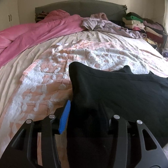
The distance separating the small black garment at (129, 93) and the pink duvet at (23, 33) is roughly 792 millimeters.
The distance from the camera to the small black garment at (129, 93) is 153 millimeters.
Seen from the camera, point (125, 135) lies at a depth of 49 millimeters.
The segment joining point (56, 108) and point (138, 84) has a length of 204 millimeters.
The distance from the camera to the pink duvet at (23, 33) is 416 millimeters.
